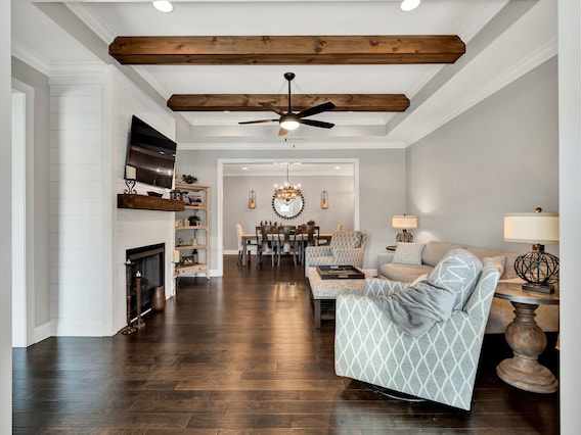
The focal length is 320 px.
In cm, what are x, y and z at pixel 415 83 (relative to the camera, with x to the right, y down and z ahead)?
(166, -178, 422)

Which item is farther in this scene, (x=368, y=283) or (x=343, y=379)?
(x=368, y=283)

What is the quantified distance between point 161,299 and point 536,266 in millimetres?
3829

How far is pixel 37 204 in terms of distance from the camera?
118 inches

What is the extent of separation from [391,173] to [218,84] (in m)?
3.91

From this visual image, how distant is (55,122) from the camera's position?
3.17 m

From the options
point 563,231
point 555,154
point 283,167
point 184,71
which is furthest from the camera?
point 283,167

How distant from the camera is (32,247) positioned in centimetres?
292

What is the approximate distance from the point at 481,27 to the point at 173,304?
4613 mm

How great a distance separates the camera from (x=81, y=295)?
3.15 metres

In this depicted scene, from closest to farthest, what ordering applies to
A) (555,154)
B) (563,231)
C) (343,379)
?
(563,231)
(343,379)
(555,154)

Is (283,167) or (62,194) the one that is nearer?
(62,194)

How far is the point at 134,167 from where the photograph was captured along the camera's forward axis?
3.47 metres

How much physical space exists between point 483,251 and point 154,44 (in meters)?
4.14

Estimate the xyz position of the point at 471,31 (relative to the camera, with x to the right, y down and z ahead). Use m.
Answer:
(1.68, -1.74, 2.97)

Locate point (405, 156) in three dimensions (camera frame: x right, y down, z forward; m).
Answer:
(2.35, -1.24, 6.50)

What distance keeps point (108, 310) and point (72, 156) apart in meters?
1.59

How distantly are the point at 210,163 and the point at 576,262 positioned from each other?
236 inches

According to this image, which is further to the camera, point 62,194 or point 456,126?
point 456,126

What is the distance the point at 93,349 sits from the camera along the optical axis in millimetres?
2820

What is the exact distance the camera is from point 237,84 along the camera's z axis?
4244mm

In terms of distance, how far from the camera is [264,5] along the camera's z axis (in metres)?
2.66

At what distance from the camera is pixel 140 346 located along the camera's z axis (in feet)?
9.50
